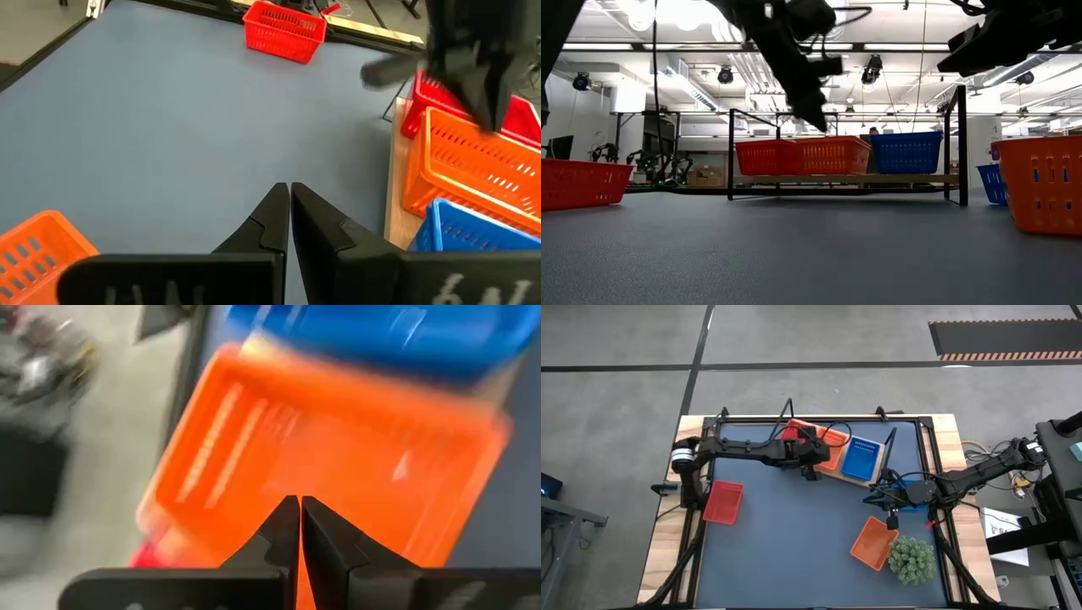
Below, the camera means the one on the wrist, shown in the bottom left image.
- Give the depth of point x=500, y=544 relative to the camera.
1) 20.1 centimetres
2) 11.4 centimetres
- 1
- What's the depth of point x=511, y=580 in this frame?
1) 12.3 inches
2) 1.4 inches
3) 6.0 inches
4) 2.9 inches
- 2
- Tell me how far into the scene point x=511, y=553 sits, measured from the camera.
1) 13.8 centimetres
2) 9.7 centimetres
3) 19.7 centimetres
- 3
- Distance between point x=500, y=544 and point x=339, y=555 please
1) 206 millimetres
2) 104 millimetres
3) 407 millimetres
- 1
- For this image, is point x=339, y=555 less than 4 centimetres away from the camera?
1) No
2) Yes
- 1
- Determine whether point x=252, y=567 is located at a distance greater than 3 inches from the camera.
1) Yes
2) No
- 2
